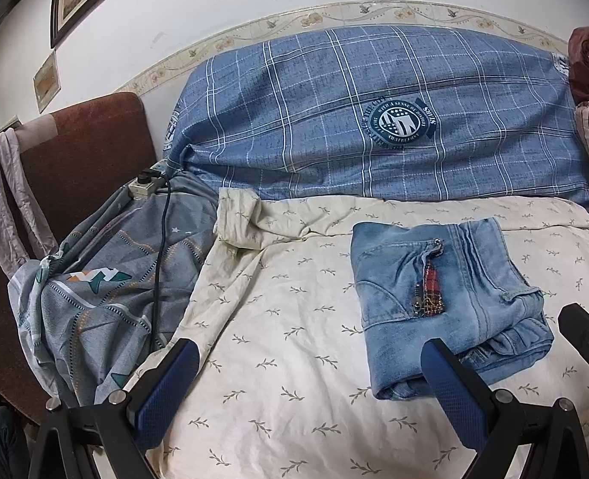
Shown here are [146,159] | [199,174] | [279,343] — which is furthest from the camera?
[146,159]

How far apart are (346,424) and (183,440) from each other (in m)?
0.165

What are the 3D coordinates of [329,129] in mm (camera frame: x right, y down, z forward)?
(69, -226, 504)

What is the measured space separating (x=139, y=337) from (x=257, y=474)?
0.204m

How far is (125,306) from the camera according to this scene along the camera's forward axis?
277mm

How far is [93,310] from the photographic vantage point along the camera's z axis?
24.6cm

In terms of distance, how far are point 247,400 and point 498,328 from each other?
0.798ft

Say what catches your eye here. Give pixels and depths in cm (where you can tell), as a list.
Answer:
- black cable [163, 245]
- grey patterned blanket [96, 284]: 27.5 cm
- blue plaid cushion [374, 121]: 48.2 cm
- power strip [145, 184]: 52.9 cm
- cream leaf-print sheet [292, 322]: 29.8 cm
- red plaid strap [431, 290]: 20.8 cm

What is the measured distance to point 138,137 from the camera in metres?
0.821

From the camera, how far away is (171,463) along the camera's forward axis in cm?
16.6

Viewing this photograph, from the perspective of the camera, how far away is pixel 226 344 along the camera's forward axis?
0.974 ft

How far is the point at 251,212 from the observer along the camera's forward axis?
1.464 feet

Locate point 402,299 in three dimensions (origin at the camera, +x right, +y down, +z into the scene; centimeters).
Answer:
(9.6, 5.2, 21.5)

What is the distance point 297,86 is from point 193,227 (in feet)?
1.204

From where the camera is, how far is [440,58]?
0.410 m

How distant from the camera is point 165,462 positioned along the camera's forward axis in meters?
0.167

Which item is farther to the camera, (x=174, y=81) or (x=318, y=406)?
(x=174, y=81)

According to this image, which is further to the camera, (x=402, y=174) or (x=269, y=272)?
(x=402, y=174)
